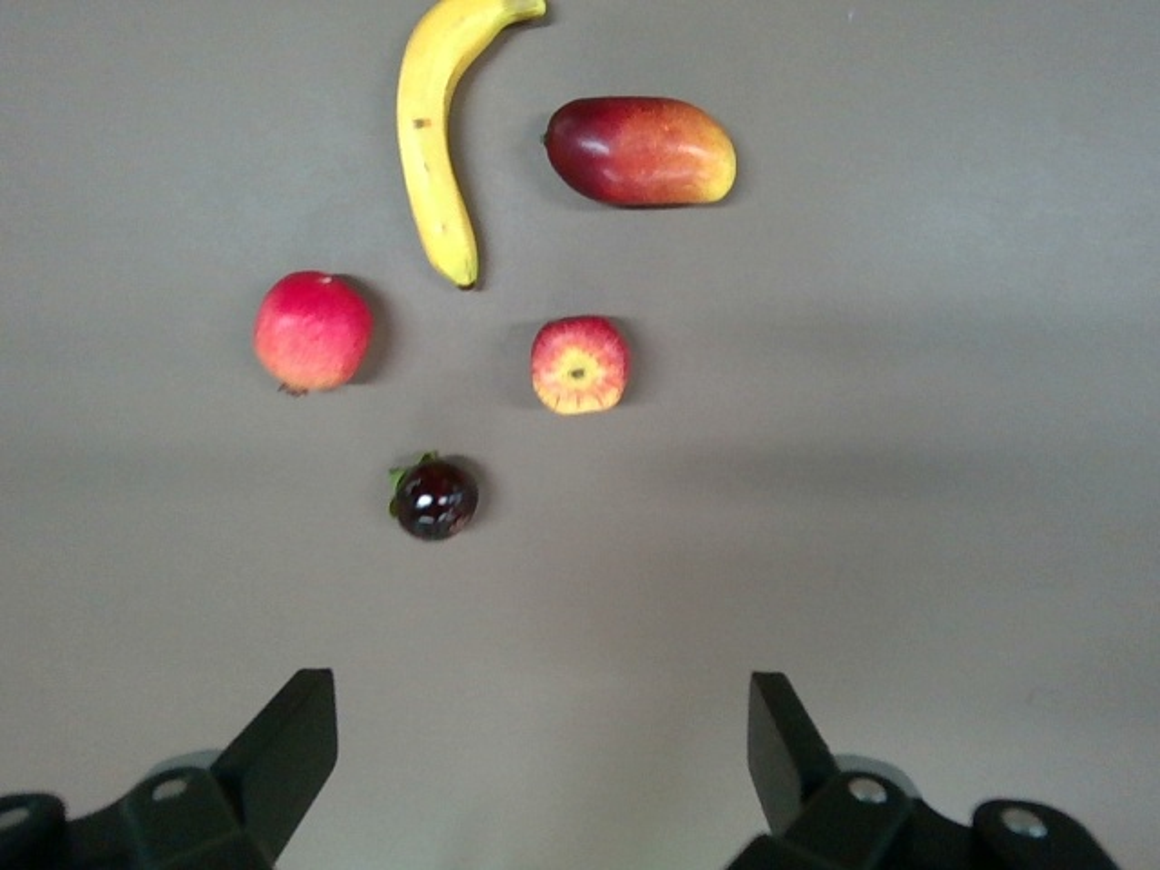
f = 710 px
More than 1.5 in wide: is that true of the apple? yes
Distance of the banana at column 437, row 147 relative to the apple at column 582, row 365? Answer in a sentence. Between the apple and the banana, the distance is 6.6 in.
